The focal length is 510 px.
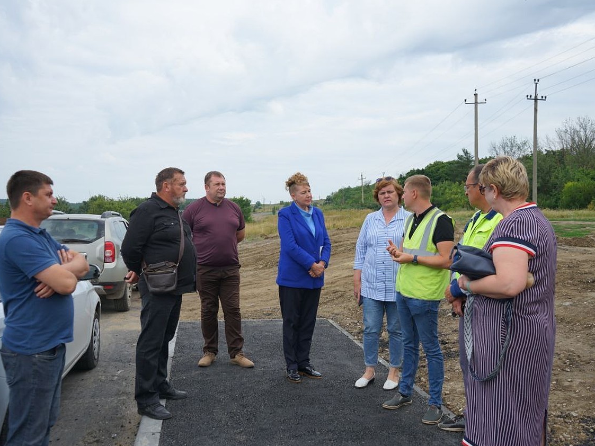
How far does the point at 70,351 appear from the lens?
15.1 feet

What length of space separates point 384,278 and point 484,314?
2.14 m

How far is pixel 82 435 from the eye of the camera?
4.03m

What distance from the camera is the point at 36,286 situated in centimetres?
285

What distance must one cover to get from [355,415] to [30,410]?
2.60 m

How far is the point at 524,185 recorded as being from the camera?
2.64 metres

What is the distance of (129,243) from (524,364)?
320cm

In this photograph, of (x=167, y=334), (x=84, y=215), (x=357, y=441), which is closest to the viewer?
(x=357, y=441)

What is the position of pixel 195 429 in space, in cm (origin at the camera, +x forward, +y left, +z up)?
(407, 82, -166)

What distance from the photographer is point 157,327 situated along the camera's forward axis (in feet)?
14.5

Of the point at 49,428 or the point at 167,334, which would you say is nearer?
the point at 49,428

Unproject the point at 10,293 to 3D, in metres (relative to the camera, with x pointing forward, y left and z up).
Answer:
(2.83, 1.60, -0.39)

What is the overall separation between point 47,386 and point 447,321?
6.52 meters

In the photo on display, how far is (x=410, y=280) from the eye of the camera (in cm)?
429

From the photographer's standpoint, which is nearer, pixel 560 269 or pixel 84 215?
pixel 84 215

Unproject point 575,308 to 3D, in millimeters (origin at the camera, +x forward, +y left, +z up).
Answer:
(8178, -4489, -1373)

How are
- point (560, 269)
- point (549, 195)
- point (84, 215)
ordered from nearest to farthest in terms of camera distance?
point (84, 215), point (560, 269), point (549, 195)

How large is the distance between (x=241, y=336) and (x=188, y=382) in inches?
35.0

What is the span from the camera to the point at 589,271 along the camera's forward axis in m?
11.0

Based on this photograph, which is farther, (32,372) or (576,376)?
(576,376)

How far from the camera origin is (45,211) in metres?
2.96

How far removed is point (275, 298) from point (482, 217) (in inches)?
352

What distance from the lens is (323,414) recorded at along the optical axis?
4387 mm
